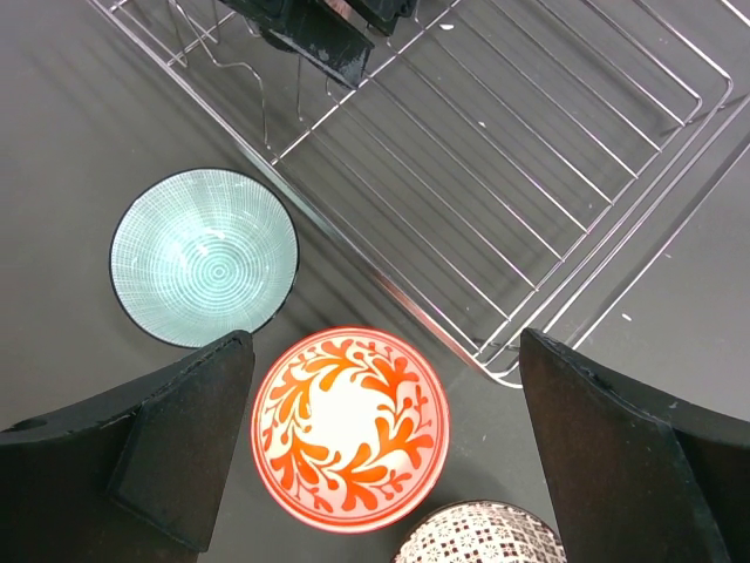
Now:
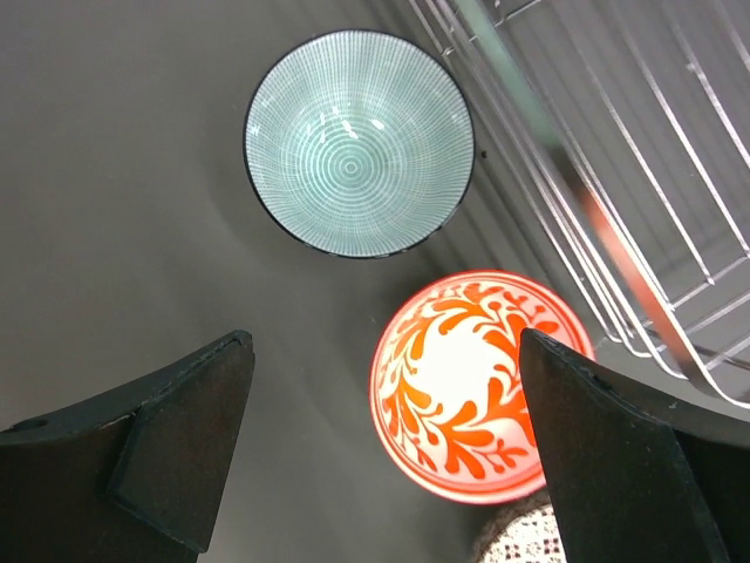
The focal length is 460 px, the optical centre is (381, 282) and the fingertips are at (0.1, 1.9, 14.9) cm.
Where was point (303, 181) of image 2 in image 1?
[179, 293]
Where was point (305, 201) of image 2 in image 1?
[182, 309]
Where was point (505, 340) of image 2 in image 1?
[379, 382]
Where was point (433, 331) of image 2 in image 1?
[314, 390]
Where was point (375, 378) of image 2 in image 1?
[257, 443]
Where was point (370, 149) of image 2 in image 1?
[232, 253]
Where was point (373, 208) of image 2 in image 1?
[242, 300]
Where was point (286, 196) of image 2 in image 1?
[163, 310]
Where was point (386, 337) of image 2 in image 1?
[258, 405]
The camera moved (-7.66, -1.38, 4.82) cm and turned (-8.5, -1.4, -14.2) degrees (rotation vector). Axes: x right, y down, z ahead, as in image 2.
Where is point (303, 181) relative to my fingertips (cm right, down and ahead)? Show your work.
Same point in image 1: (179, 293)
Lens distortion: small
With the camera's turn undone = (179, 293) rotated by (8.5, 1.4, 14.2) degrees = (201, 176)
Disparity in x = 201 - 303 = -102 px
Pixels from centre = 201 - 381 = -180 px
Depth = (focal length * move right - pixels from centre * move ahead) / disparity = (460 * (-7.66) - (-180) * 4.82) / (-102) = (-3523.6 - (-867.6)) / (-102) = -2656 / (-102) = 26.0 cm
Right of the camera = (x - centre x) * depth / focal length = (303 - 381) * 26.0 / 460 = -4.4 cm
Down from the camera = (y - centre y) * depth / focal length = (181 - 282) * 26.0 / 460 = -5.7 cm
From the fingertips = (right, down, depth) - fingertips = (-4.4, -5.7, 26.0) - (0.1, 1.9, 14.9) = (-4.5, -7.6, 11.1) cm
If I closed now, would that point be between the fingertips? no
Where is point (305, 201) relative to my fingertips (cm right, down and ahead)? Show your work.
Same point in image 1: (182, 309)
Lens distortion: small
With the camera's turn undone = (182, 309) rotated by (8.5, 1.4, 14.2) degrees = (201, 193)
Disparity in x = 201 - 305 = -104 px
Pixels from centre = 201 - 381 = -180 px
Depth = (focal length * move right - pixels from centre * move ahead) / disparity = (460 * (-7.66) - (-180) * 4.82) / (-104) = (-3523.6 - (-867.6)) / (-104) = -2656 / (-104) = 25.5 cm
Right of the camera = (x - centre x) * depth / focal length = (305 - 381) * 25.5 / 460 = -4.2 cm
Down from the camera = (y - centre y) * depth / focal length = (201 - 282) * 25.5 / 460 = -4.5 cm
From the fingertips = (right, down, depth) - fingertips = (-4.2, -4.5, 25.5) - (0.1, 1.9, 14.9) = (-4.3, -6.4, 10.6) cm
If I closed now, would that point be between the fingertips? no
